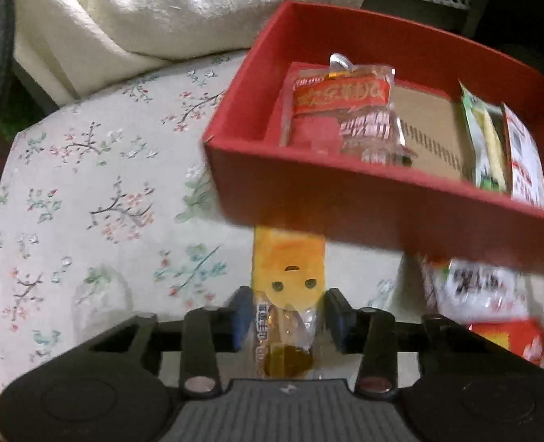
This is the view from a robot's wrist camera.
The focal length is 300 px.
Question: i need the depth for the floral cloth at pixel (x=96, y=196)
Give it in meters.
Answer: 0.195 meters

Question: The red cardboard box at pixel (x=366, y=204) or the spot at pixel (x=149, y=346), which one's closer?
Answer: The spot at pixel (x=149, y=346)

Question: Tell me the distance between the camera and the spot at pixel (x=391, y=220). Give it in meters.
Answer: 0.141 meters

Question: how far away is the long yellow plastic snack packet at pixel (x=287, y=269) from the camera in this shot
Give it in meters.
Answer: 0.149 meters

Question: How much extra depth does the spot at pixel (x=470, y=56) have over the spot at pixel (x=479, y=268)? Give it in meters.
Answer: 0.042 meters

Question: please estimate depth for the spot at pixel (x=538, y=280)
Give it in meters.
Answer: 0.153 meters

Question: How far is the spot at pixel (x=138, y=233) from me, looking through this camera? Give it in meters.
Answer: 0.182 meters

